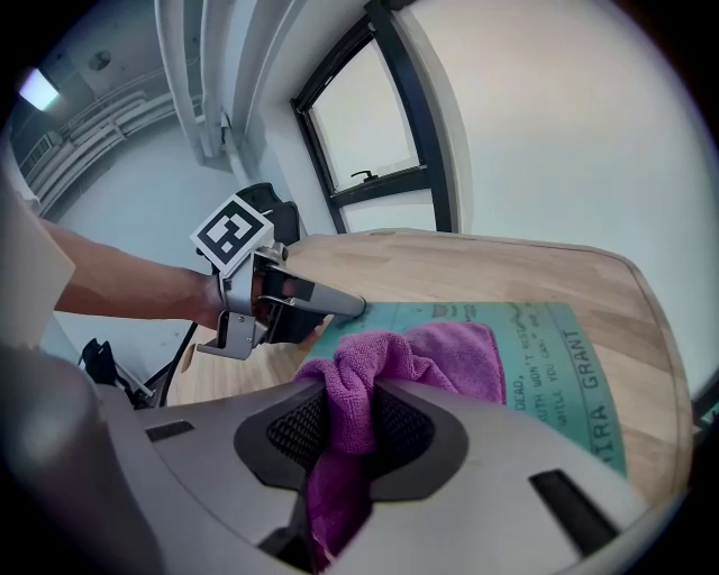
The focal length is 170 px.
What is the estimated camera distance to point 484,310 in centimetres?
13.6

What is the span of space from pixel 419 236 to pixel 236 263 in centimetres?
44.1

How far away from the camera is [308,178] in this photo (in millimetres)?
1117

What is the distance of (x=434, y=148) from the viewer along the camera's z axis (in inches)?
19.73

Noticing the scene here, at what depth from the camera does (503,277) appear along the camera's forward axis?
21.0 cm

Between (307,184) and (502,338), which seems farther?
(307,184)

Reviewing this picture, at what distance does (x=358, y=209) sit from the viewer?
1.143 metres

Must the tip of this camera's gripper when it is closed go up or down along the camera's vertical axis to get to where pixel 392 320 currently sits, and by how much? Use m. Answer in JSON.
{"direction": "up", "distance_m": 0.025}

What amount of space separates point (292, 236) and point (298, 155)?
0.620 meters

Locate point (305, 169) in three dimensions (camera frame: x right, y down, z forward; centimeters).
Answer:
(-40.5, -93.7, 107.6)

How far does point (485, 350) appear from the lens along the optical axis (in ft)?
0.365

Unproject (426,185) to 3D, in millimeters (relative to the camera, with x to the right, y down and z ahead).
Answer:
(305, -487, 661)

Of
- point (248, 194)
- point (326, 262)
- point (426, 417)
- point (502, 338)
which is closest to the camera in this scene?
point (426, 417)

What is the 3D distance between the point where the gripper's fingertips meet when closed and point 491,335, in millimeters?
124

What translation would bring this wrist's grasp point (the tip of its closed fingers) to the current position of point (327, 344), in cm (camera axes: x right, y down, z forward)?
(-2.6, 0.0, 6.4)

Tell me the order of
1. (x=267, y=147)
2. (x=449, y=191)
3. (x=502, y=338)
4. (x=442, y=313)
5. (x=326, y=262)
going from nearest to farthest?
(x=502, y=338), (x=442, y=313), (x=326, y=262), (x=449, y=191), (x=267, y=147)

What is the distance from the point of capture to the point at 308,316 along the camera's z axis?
20.8 centimetres

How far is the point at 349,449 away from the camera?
0.256ft

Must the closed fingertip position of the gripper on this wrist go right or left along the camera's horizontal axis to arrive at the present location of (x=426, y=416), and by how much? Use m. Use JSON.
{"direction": "right", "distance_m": 0.034}

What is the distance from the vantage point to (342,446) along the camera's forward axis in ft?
0.261

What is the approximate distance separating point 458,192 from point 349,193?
2.394 ft

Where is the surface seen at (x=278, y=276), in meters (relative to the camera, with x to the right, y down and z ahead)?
(-0.076, -0.016, 0.150)

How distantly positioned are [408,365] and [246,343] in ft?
0.493

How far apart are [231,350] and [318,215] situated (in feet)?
4.380

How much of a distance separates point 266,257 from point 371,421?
149 millimetres

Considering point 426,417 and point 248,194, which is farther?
point 248,194

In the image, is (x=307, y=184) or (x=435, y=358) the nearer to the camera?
(x=435, y=358)
